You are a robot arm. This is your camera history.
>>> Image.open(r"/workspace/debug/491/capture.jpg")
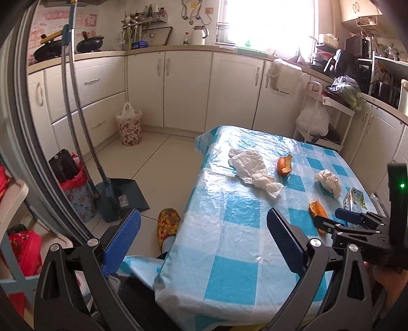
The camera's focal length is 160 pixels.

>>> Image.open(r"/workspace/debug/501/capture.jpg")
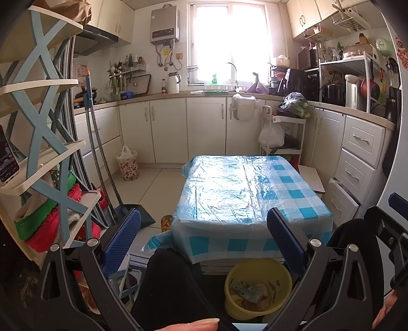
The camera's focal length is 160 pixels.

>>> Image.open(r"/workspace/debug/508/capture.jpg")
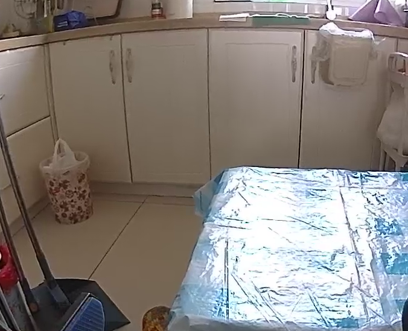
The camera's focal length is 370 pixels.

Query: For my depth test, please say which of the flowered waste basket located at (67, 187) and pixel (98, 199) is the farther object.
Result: pixel (98, 199)
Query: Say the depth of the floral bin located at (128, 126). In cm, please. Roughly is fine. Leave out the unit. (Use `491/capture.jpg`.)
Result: 109
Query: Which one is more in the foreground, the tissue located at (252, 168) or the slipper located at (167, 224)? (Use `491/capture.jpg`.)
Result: tissue
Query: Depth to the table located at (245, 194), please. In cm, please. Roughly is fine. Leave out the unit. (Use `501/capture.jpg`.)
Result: 52
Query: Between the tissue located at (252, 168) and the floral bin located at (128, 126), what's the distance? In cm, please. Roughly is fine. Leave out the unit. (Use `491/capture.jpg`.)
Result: 107
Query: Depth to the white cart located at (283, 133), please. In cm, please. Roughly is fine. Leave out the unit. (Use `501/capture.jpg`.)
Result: 117
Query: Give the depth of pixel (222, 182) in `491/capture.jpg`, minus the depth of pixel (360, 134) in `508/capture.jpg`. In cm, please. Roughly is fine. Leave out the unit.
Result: -111
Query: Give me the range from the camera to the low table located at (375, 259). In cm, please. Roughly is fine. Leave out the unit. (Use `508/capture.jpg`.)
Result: 48
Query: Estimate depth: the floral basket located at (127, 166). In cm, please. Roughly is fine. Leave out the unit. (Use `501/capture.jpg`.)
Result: 140
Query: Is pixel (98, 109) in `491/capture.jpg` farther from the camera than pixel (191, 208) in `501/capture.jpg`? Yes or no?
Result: yes
